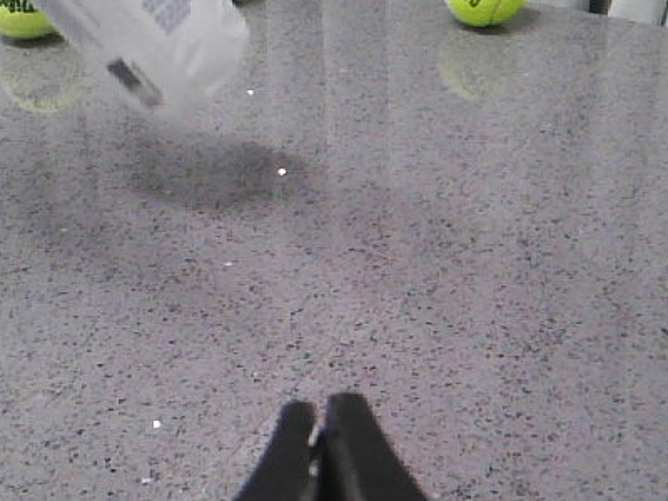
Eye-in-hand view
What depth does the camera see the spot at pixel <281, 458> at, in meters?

0.094 meters

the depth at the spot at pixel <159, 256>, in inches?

16.9 inches

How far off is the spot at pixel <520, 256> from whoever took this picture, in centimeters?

42.3 centimeters

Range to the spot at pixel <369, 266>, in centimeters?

41.9 centimeters

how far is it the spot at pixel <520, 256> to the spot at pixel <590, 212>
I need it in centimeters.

5.9 centimeters

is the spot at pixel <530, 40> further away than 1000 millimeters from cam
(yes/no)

no

